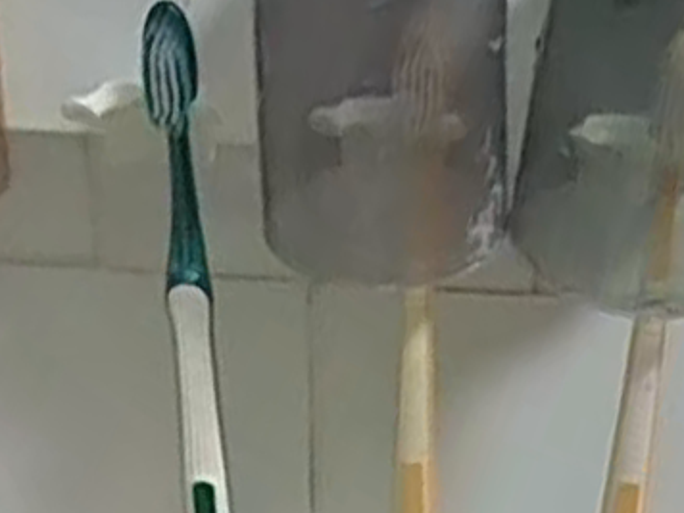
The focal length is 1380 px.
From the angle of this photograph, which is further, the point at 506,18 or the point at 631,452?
the point at 631,452

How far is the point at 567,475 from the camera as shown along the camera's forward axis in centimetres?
50.3

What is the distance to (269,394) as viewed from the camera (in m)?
0.510

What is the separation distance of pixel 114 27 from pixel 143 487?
0.226 metres

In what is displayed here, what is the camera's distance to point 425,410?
0.379 metres

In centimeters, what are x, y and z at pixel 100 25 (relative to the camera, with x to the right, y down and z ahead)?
(-6.3, -6.1, 36.4)

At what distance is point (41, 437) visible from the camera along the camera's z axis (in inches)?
20.76

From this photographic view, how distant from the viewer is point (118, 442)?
1.723ft

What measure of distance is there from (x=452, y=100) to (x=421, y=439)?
0.101 meters

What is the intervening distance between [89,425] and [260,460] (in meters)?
0.066

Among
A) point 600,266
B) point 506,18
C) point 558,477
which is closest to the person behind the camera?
point 506,18

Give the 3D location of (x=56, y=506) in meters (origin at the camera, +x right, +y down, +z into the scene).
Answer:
(-0.112, 0.098, 0.541)

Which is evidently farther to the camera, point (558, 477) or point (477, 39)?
point (558, 477)

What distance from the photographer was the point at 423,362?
37.0cm

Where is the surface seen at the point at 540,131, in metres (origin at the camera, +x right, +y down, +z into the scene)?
(0.049, -0.031, 0.341)

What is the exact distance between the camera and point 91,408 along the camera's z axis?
0.519m

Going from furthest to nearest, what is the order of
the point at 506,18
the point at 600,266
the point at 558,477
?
the point at 558,477 → the point at 600,266 → the point at 506,18

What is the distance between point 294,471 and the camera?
0.527 m

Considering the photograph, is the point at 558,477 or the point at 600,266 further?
the point at 558,477

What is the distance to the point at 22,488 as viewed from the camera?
539mm

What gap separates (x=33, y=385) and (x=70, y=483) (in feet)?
0.148

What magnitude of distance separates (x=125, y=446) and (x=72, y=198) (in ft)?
0.355

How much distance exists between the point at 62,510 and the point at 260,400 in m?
0.097
